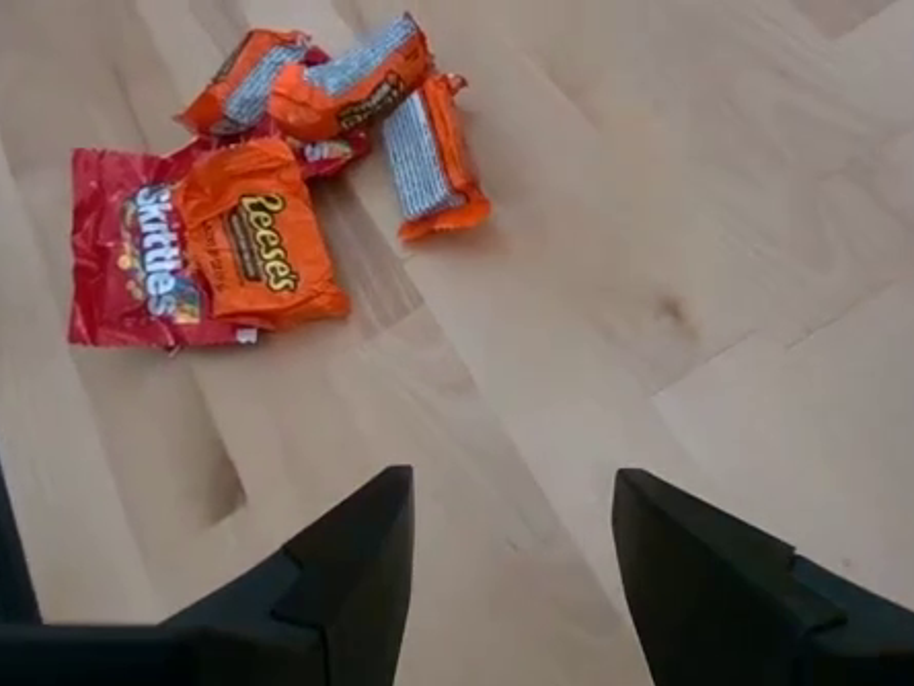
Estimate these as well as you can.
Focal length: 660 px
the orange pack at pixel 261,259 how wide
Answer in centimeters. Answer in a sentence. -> In reality, the orange pack at pixel 261,259 is 4.9 cm wide.
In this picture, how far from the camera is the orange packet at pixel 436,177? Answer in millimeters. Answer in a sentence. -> From the viewpoint of this photo, the orange packet at pixel 436,177 is 248 mm away.
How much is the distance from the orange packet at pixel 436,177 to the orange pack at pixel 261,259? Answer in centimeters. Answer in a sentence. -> From the orange packet at pixel 436,177 to the orange pack at pixel 261,259 it is 7.4 cm.
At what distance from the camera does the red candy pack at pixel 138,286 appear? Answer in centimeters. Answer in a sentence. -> Looking through the camera, the red candy pack at pixel 138,286 is about 25.5 cm away.
